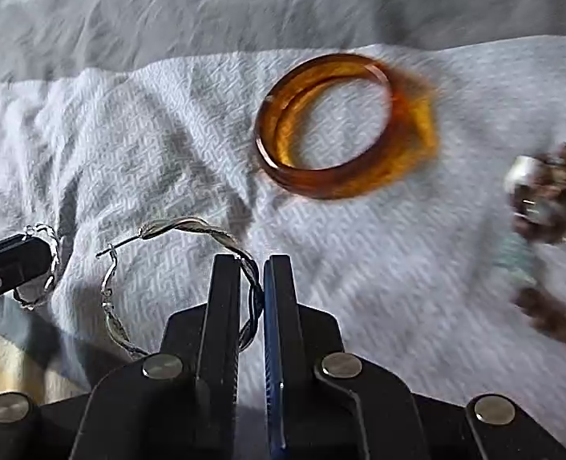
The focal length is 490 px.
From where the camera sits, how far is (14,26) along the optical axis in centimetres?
47.5

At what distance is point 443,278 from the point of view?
6.71 inches

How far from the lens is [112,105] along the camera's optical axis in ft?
0.961

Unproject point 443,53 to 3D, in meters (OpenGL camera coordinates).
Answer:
(0.079, 0.082, -0.218)

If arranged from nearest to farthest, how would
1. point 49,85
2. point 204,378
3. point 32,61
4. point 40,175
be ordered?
point 204,378, point 40,175, point 49,85, point 32,61

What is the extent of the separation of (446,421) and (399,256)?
10.8 centimetres

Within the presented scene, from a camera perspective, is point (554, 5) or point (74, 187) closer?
point (554, 5)

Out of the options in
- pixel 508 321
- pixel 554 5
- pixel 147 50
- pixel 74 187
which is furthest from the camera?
pixel 147 50

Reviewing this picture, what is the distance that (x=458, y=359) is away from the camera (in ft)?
0.510

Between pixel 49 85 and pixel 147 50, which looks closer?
pixel 147 50

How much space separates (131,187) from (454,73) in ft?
0.560

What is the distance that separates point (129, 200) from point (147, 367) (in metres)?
0.176

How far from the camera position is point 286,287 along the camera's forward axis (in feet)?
0.367

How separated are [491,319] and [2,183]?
1.018 feet

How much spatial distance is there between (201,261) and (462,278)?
0.348ft

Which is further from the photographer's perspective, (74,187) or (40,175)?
(40,175)

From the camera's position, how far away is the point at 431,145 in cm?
19.9

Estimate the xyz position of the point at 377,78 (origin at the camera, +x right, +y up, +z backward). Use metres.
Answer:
(0.045, 0.070, -0.221)

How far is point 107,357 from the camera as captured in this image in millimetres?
203

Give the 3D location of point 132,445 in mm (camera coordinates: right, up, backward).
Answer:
(-21, -33, -66)

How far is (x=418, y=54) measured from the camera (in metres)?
0.223

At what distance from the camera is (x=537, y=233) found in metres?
0.163

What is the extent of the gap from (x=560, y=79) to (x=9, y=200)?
32.4 centimetres
